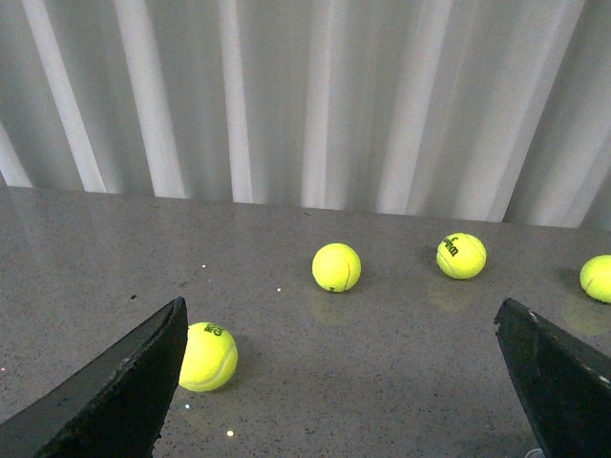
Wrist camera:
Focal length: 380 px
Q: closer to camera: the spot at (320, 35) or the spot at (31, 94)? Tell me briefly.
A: Looks like the spot at (320, 35).
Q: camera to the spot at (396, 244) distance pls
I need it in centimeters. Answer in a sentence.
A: I'd estimate 65.0 cm.
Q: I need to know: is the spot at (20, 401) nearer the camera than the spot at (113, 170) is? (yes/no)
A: Yes
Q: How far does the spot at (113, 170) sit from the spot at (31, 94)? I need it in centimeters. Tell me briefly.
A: roughly 18.2 cm
